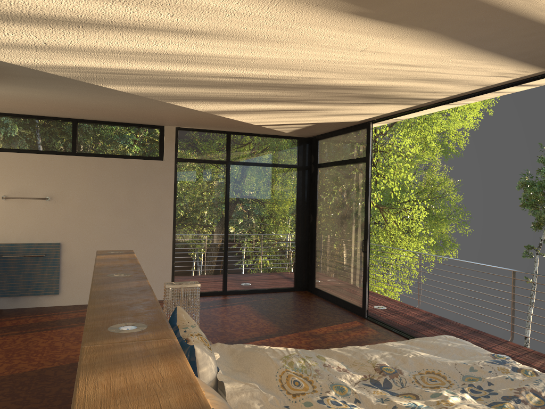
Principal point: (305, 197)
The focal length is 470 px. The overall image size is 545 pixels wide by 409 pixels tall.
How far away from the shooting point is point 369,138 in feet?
19.5

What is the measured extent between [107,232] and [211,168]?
5.60 feet

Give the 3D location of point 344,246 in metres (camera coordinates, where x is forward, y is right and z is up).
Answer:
(6.52, 0.53, -0.68)

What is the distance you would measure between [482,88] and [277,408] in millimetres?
3201

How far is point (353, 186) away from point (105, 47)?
485 centimetres

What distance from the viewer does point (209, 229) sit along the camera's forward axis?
7042mm

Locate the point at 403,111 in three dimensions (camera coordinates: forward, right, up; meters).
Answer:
(5.17, 1.08, 0.95)

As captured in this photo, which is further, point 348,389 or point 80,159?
point 80,159

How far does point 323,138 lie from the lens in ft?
23.6

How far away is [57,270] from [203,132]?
2714mm

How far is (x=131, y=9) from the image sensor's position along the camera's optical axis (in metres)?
1.35

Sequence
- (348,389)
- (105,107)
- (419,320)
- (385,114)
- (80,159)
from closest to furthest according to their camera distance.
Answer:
(348,389) < (105,107) < (385,114) < (419,320) < (80,159)

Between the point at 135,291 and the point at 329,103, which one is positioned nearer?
the point at 135,291

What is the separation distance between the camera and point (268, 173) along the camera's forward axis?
291 inches

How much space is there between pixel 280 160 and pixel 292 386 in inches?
220

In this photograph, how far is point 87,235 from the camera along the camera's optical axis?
20.7 feet

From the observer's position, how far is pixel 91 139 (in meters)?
6.39

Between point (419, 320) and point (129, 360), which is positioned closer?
point (129, 360)

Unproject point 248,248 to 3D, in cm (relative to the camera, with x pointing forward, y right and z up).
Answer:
(728, -89, -79)

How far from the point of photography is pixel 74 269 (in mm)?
6237

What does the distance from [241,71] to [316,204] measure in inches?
203

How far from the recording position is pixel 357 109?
455 centimetres

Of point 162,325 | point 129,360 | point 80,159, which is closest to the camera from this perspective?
point 129,360
